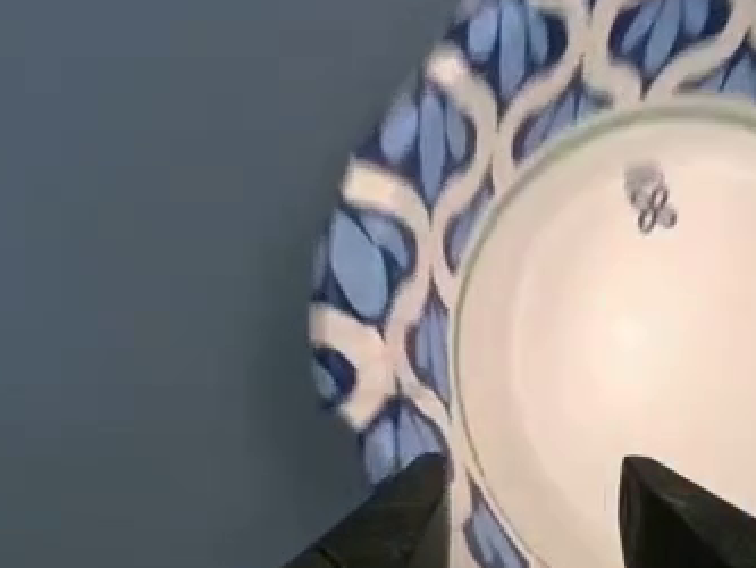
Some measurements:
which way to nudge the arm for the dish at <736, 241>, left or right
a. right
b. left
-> a
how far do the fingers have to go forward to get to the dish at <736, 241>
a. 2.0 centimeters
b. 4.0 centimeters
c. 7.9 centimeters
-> c
